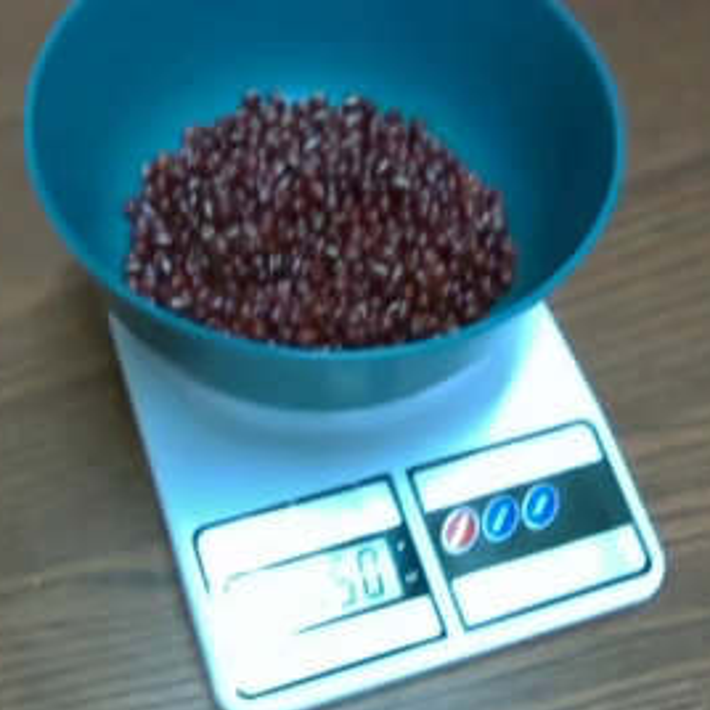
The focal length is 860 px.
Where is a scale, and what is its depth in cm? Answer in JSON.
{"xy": [411, 531], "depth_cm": 27.9}
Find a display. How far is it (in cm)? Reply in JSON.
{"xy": [321, 586], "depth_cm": 27.1}
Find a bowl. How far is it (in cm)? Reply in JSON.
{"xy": [486, 67], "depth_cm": 28.7}
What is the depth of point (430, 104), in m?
0.307
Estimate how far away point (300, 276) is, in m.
0.275
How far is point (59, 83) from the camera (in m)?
0.250
